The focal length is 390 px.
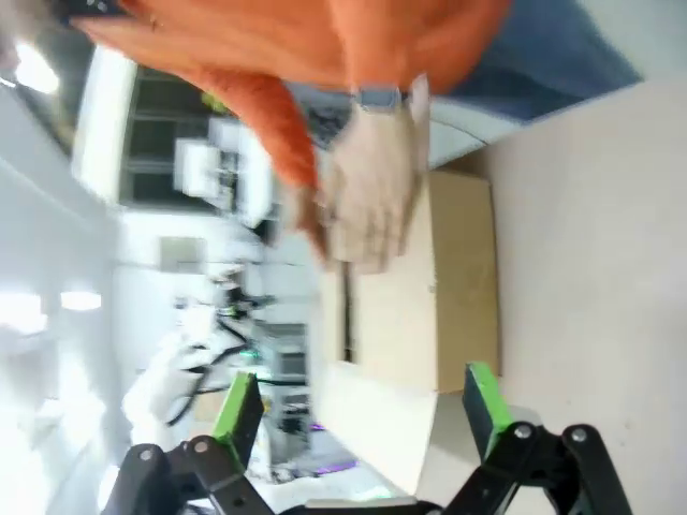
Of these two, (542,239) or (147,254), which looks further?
(147,254)

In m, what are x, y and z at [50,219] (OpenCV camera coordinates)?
(-2.471, -0.392, 2.607)

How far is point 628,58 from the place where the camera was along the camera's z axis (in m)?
0.92

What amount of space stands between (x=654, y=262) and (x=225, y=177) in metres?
5.06

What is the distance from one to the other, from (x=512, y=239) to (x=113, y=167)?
5489 mm

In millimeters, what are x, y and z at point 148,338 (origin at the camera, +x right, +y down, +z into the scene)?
(-2757, 1020, 4947)

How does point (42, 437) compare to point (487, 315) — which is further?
point (42, 437)

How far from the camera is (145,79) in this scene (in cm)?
485.1

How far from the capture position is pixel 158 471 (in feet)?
0.29

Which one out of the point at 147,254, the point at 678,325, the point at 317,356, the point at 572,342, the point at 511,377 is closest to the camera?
the point at 678,325

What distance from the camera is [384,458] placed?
0.47m

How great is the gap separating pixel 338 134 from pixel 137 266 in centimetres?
376.9

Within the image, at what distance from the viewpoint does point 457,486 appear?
498mm

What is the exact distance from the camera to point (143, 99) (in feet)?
15.97

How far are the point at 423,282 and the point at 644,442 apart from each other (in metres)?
0.29

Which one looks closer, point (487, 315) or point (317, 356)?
point (487, 315)

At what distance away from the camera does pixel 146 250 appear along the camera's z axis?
502.5 centimetres

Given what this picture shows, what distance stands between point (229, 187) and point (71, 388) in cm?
311.3

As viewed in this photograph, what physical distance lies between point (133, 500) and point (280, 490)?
37.34 inches

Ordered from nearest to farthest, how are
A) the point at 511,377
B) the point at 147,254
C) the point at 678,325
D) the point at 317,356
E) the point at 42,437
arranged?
the point at 678,325 → the point at 511,377 → the point at 317,356 → the point at 42,437 → the point at 147,254

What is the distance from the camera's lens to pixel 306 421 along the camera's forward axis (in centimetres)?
232.8

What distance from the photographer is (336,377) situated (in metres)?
0.67

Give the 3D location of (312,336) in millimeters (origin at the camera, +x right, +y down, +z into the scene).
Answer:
(-92, 204, 1116)
